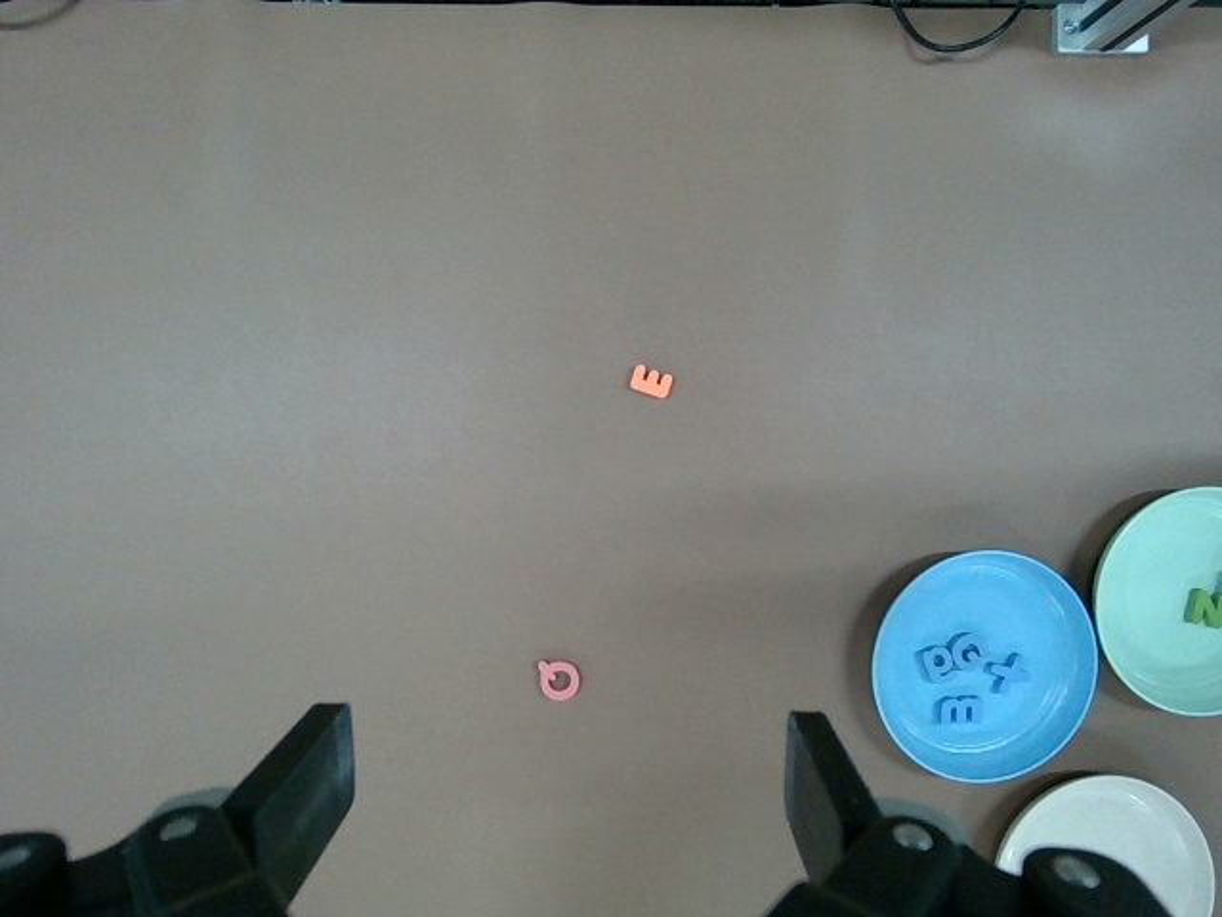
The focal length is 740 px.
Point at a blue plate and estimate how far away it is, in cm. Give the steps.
Pixel: (986, 654)
Edge pixels: (985, 551), (985, 782)
Apparent size = 782 − 551 = 231 px
True size ≈ 20.0 cm
Depth = focal length × true size / apparent size = 740 × 20.0 / 231 = 64.1 cm
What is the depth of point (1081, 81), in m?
0.636
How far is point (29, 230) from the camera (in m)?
0.581
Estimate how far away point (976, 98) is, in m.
0.630
